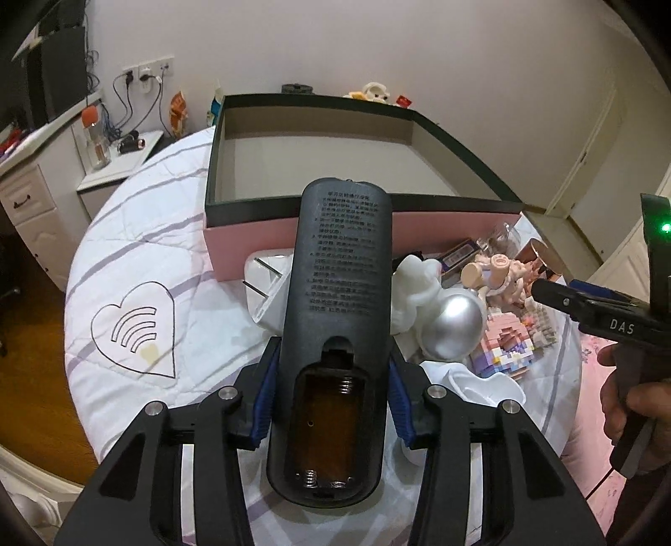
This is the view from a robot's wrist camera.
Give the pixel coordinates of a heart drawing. (134, 331)
